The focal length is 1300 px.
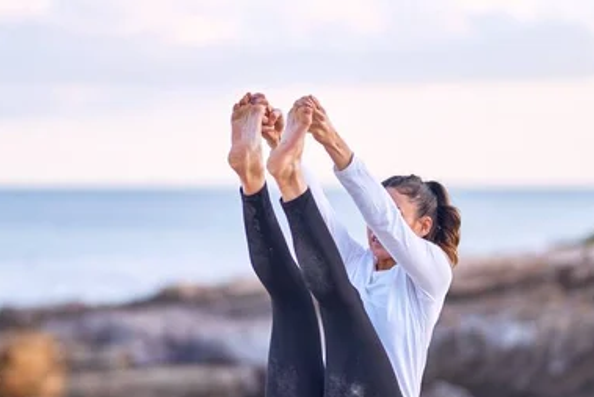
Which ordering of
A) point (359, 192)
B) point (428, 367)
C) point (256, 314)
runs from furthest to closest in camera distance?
point (256, 314) > point (428, 367) > point (359, 192)

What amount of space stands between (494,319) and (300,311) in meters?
14.2

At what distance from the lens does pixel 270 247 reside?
22.9 ft

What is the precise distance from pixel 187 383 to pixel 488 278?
21.3 feet

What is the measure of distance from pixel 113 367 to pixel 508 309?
6.61 m

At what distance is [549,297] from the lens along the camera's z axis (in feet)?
72.2

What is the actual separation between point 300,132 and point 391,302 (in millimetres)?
1094

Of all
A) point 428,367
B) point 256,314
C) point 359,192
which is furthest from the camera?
point 256,314

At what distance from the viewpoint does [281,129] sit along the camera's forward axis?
7.62 m

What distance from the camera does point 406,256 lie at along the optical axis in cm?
685

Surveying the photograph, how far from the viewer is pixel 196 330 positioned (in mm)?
22480

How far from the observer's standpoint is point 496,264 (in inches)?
973

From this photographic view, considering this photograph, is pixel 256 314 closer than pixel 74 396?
No

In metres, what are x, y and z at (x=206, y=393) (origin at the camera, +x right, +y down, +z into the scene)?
(-1.39, 2.98, 19.77)

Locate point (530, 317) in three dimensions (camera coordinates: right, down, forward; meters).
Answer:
(3.72, 1.90, 20.80)

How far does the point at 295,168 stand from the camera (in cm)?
677

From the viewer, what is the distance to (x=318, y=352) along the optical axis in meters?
7.14

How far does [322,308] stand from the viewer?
22.5ft

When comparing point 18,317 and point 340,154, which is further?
point 18,317

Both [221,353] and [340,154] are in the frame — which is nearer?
[340,154]

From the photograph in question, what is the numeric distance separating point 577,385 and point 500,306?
270 centimetres

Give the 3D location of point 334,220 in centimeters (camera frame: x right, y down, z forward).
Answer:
(21, 12, 730)

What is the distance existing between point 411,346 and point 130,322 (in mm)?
16999
